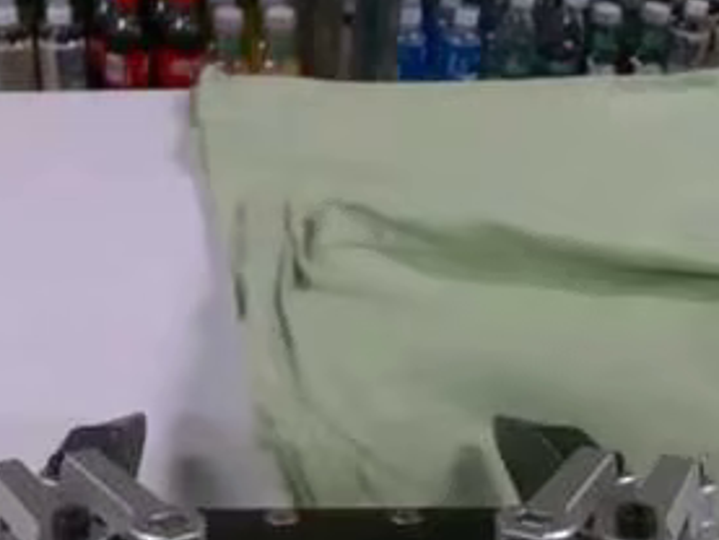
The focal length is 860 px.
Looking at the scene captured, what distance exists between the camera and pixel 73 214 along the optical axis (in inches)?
12.84

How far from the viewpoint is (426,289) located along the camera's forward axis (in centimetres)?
31.4

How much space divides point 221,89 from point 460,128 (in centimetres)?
11.8

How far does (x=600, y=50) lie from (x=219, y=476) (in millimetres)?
1169

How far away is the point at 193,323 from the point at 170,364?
0.021 m

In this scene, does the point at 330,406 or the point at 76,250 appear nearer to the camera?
the point at 330,406

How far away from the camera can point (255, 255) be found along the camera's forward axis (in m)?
0.316

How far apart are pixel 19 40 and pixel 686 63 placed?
0.960 meters

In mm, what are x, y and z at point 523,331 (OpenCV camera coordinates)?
(55, 21, 302)

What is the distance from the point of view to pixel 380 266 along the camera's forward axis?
320mm

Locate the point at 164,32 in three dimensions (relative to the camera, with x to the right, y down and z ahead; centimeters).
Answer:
(-25.6, -31.1, 108.8)

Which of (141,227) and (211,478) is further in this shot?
(141,227)

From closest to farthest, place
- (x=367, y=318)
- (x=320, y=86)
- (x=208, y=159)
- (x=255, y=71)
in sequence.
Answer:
(x=367, y=318), (x=208, y=159), (x=320, y=86), (x=255, y=71)

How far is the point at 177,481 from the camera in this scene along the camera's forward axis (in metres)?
0.233

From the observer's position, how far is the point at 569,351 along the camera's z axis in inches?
11.68

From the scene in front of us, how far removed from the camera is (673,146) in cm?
42.2

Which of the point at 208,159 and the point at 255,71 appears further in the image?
the point at 255,71

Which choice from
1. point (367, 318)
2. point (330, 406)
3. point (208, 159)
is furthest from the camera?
point (208, 159)

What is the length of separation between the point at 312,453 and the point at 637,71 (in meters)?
1.199

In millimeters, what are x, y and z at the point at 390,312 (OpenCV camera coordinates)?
(10, 15, 300)

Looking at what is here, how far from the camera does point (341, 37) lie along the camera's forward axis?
1.092 meters

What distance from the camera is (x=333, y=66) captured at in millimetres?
1126

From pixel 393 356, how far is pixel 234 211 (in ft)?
0.314
